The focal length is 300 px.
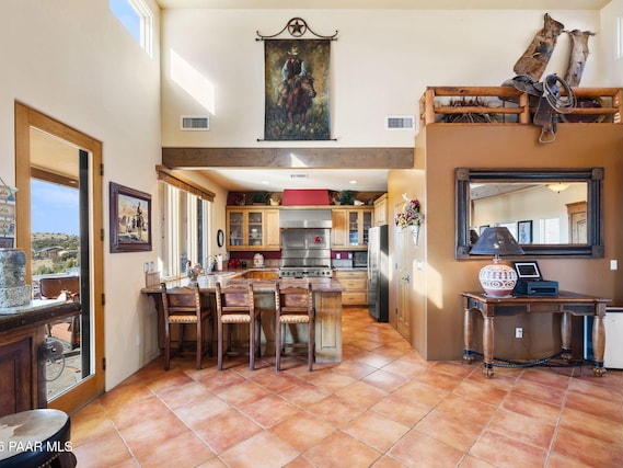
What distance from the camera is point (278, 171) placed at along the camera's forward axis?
5.23 metres

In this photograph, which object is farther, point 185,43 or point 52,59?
point 185,43

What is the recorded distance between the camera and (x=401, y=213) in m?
4.21

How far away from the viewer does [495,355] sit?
348 cm

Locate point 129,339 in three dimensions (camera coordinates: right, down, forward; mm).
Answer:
(-1910, 1105, 3206)

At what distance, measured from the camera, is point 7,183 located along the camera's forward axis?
1.87 metres

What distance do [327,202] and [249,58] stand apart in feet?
11.0

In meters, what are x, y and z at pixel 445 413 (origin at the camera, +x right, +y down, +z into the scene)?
(1.08, 1.45, 2.44)

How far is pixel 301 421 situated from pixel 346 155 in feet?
9.92

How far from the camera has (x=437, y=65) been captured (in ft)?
12.9

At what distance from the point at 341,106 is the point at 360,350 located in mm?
3189

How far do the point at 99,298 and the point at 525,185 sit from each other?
464cm

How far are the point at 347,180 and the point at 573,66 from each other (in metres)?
3.55

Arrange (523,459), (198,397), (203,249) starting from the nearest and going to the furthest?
(523,459) < (198,397) < (203,249)

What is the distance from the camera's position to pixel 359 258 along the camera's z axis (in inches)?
289

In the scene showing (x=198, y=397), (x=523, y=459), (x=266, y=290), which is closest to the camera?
(x=523, y=459)

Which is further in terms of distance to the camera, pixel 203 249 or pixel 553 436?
pixel 203 249

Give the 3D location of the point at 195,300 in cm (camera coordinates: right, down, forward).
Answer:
(-129, 74, 337)

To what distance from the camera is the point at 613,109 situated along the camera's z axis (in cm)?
350

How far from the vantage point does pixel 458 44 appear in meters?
3.90

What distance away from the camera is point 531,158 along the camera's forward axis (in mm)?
3511

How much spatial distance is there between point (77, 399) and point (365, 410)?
2381 millimetres

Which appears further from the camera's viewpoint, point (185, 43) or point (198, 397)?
point (185, 43)
